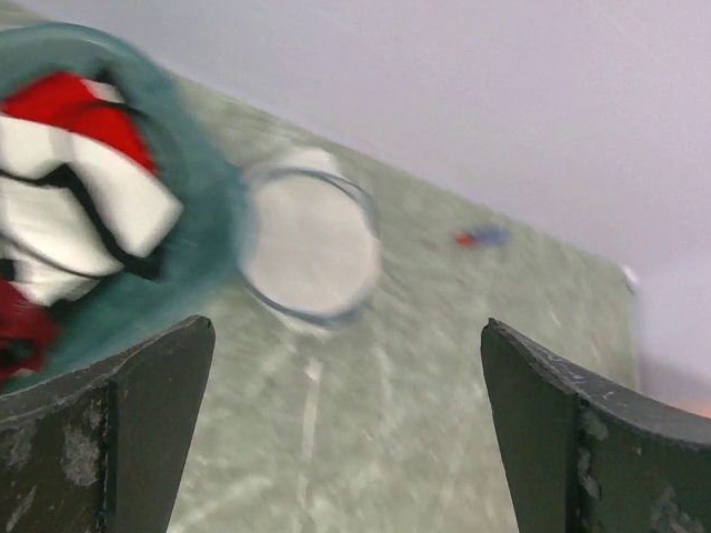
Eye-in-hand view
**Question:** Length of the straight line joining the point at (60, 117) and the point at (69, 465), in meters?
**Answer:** 0.38 meters

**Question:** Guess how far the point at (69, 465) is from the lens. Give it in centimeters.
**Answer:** 8 centimeters

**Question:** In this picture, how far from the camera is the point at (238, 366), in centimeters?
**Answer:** 47 centimeters

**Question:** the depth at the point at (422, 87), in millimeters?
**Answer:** 514 millimeters

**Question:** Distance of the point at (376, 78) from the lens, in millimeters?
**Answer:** 509 millimeters

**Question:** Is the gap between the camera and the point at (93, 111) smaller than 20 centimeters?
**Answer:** nope

